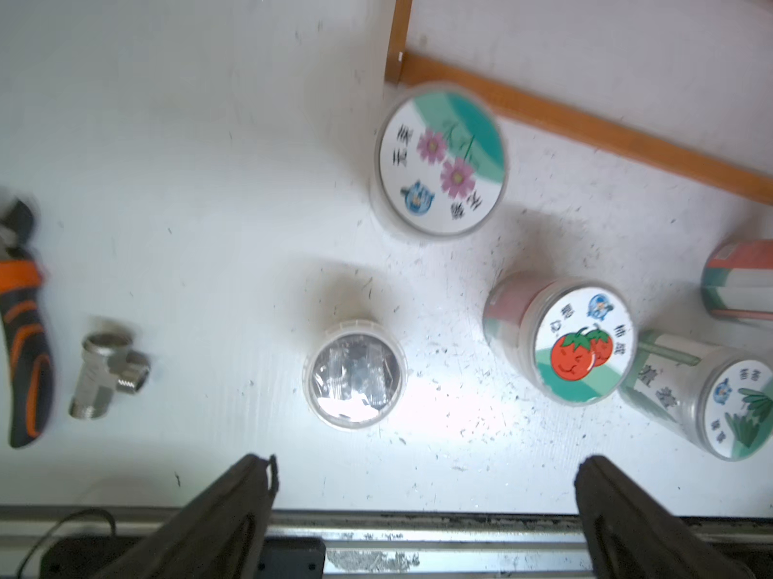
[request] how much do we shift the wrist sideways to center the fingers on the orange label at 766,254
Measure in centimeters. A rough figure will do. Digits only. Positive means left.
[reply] -31
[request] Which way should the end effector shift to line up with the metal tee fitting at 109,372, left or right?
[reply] left
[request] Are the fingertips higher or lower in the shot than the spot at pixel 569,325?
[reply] lower
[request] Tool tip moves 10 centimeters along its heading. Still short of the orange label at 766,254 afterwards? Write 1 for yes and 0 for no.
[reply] 1
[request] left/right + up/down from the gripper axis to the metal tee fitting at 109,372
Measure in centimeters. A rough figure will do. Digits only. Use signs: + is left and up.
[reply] [22, -6]
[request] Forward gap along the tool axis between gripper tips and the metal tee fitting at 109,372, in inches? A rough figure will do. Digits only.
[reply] 4
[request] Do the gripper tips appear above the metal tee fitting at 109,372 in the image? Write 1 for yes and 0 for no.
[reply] 0
